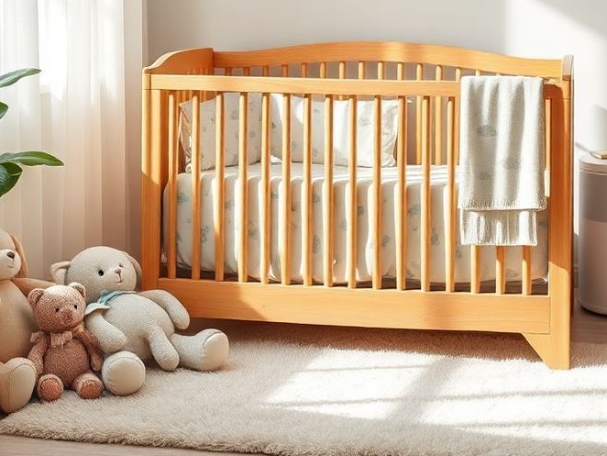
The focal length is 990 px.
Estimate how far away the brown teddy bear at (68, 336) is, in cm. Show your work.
Edges: (52, 284), (58, 399)
Physical span ≈ 29.8 cm
Span in the image = sqrt((58 - 52)^2 + (399 - 284)^2) = 115 px
Depth = focal length * physical span / span in the image = 990 * 29.8 / 115 = 256.5 cm
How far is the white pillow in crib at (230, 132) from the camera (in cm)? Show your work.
Edges: (179, 130), (261, 130)
Physical span ≈ 27.0 cm
Span in the image = 261 - 179 = 82 px
Depth = focal length * physical span / span in the image = 990 * 27.0 / 82 = 326.0 cm
